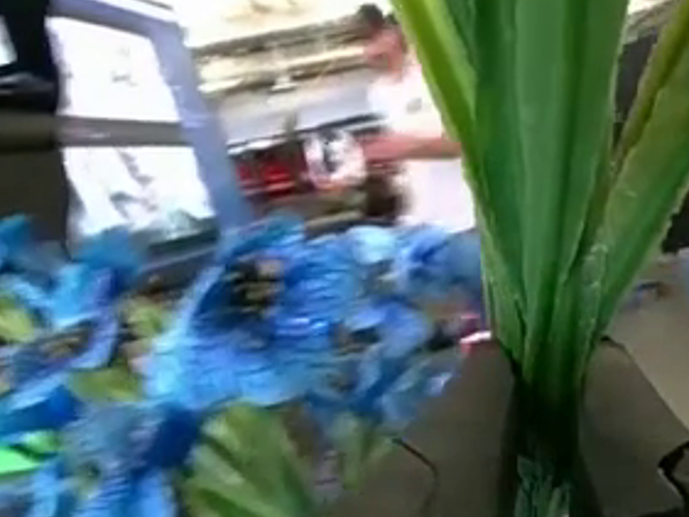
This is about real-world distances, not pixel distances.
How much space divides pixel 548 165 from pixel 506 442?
0.106ft

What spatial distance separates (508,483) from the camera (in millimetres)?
72

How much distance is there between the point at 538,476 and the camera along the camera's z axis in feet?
0.299

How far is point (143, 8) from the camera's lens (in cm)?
117.6

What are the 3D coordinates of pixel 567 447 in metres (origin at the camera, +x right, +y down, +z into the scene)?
(0.024, 0.020, 0.084)

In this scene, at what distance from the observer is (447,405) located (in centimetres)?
8.4

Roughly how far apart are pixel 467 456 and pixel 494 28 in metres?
0.048

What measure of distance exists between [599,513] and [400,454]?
0.018 meters

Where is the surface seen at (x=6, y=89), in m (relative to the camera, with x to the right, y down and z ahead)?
(-0.162, -0.082, 0.406)

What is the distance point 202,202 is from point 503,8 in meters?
1.102

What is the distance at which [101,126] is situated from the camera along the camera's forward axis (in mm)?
1001

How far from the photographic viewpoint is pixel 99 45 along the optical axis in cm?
104.4

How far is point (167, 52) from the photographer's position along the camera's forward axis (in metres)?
1.208

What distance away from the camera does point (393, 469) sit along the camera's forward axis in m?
0.070

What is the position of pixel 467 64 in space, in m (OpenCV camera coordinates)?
(0.015, -0.023, 0.094)

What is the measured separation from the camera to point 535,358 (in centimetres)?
9.5
